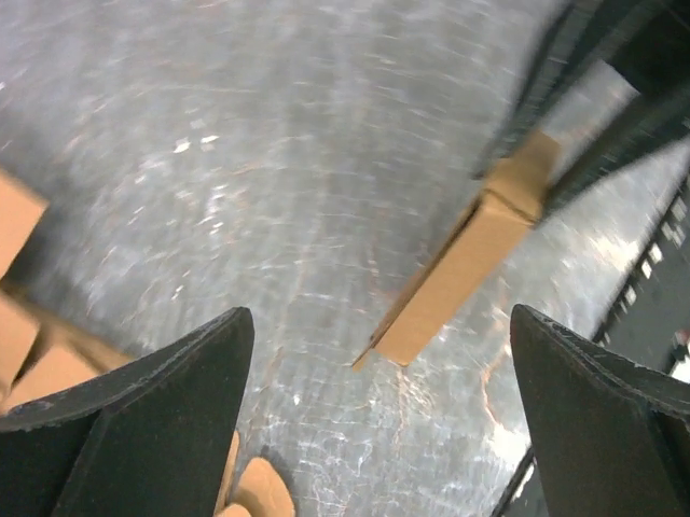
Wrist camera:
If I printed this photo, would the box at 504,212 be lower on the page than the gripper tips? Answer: No.
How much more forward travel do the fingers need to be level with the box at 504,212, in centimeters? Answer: 5.2 cm.
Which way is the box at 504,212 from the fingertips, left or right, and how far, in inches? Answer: 2.0 in right, more or less.
